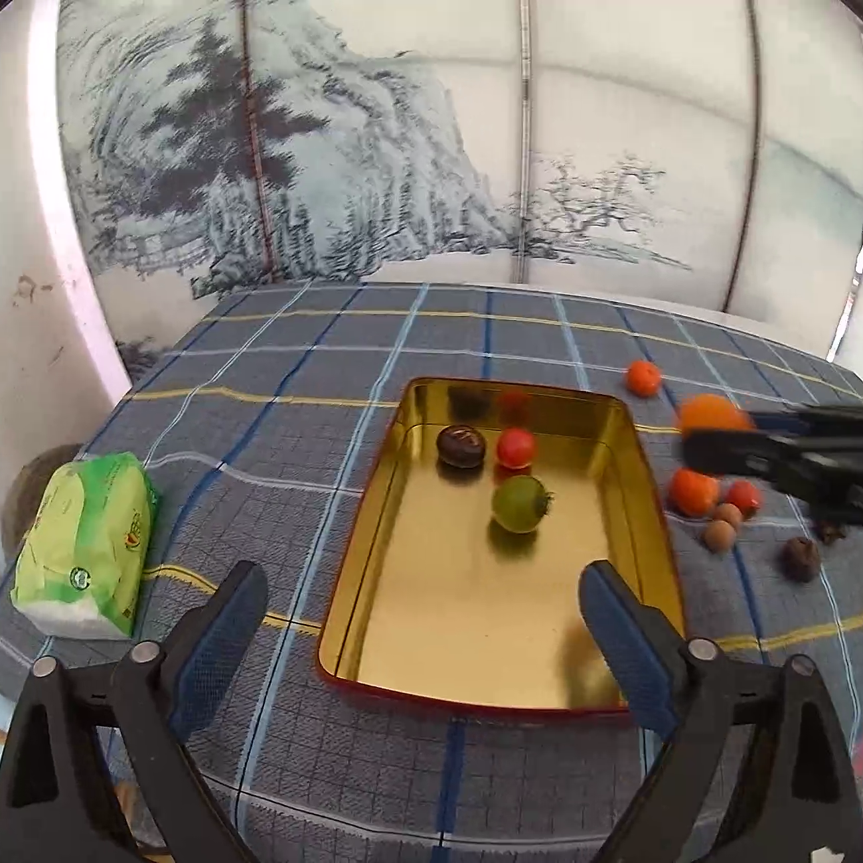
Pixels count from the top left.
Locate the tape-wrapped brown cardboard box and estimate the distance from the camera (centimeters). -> I can't spot any tape-wrapped brown cardboard box.
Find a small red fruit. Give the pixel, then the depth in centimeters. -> x=743, y=498, 24.6 centimetres
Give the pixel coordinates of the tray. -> x=459, y=631
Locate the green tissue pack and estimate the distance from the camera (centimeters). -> x=89, y=551, 19.0 centimetres
